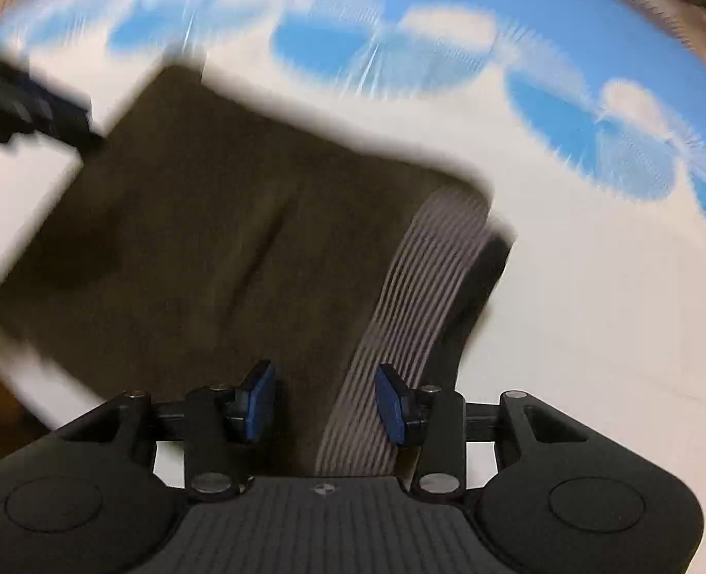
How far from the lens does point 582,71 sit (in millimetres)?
411

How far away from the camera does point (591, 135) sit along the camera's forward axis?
350mm

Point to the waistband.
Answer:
(412, 296)

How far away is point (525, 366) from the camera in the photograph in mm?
242

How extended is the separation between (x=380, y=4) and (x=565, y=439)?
55.5 centimetres

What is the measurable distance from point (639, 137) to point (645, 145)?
14mm

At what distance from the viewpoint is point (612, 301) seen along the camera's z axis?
0.27 metres

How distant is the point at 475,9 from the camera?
1.481ft

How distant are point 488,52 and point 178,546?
521mm

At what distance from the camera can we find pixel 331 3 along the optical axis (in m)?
0.43

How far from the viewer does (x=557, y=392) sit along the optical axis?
236 mm

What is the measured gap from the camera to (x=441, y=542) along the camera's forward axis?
0.04 m

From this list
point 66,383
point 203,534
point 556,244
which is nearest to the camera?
point 203,534

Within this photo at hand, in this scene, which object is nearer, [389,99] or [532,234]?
[532,234]

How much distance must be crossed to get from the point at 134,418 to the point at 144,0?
686 mm

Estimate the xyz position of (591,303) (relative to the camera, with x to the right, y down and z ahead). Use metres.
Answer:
(0.191, 0.013, 0.266)

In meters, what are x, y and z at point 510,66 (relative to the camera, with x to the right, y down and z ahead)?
(0.197, -0.265, 0.387)

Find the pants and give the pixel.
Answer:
[206,244]
